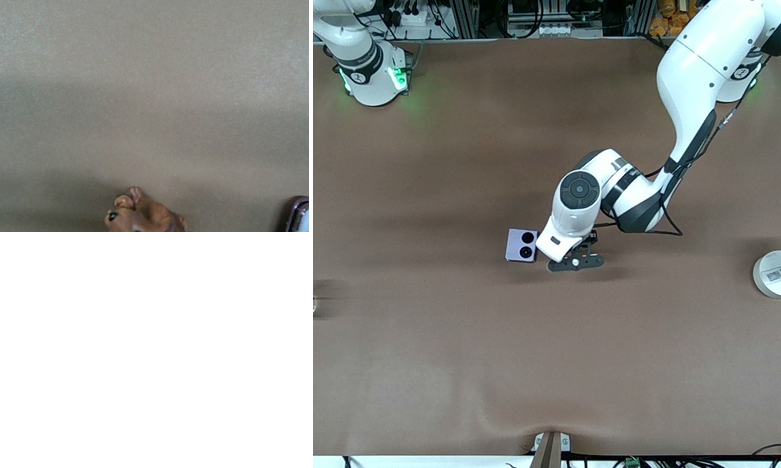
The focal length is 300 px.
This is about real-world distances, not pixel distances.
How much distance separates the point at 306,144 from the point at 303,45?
0.180ft

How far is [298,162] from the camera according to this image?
0.169m

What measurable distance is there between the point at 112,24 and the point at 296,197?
143mm

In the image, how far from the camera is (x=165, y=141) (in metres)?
0.169

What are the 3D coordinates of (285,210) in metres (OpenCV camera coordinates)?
(0.078, 0.056, 0.172)

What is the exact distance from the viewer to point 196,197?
172 millimetres

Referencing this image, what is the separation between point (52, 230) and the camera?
0.175 m

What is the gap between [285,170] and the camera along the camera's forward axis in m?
0.169

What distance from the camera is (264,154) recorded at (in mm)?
169

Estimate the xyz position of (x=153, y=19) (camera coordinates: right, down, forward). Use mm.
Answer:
(0, -50, 164)

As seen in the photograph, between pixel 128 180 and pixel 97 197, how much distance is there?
21mm

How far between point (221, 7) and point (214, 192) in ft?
0.333

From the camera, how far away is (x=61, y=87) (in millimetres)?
168

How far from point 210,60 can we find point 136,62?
0.130ft

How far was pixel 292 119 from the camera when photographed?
0.547ft

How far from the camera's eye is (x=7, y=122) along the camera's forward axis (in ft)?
0.558

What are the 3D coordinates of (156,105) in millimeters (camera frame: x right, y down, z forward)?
(1, -6, 168)

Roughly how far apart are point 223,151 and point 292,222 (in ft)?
0.190
